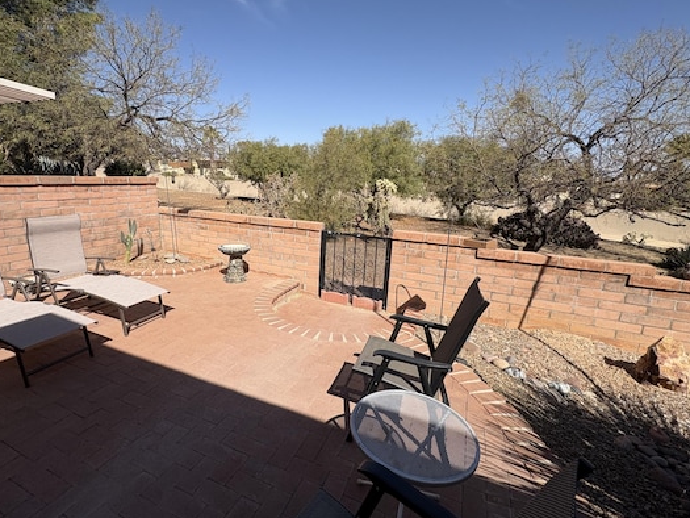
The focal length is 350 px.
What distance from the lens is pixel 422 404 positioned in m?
2.12

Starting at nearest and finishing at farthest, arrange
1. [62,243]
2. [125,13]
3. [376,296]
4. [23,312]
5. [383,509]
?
[383,509]
[23,312]
[62,243]
[376,296]
[125,13]

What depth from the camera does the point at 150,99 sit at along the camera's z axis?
10.1 meters

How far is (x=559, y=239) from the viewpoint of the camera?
495 inches

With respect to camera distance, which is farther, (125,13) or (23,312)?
(125,13)

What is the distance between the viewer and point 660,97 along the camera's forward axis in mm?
7261

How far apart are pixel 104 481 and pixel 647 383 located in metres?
5.24

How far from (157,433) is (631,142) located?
30.8 feet

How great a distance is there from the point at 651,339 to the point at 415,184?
14.4m

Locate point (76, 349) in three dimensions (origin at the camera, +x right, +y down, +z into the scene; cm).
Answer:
(-276, 92, 337)

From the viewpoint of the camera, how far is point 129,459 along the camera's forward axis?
2.18 meters

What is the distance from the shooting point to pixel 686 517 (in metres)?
2.25

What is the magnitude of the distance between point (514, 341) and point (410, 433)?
11.5 feet

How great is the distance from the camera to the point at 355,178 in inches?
446

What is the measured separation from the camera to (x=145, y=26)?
30.6 ft

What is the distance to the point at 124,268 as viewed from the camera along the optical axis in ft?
19.0

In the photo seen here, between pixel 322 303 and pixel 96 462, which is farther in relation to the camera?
pixel 322 303

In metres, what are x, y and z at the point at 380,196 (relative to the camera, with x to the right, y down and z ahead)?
(1.16, -2.18, 11.99)

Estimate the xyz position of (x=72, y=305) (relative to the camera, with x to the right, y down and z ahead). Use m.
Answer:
(-3.66, 0.62, 4.39)

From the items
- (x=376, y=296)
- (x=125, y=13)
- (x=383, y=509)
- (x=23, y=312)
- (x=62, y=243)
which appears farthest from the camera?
(x=125, y=13)

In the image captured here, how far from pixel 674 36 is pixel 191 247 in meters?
10.2

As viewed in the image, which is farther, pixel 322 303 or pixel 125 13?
pixel 125 13

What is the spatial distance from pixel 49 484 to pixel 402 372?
233 cm
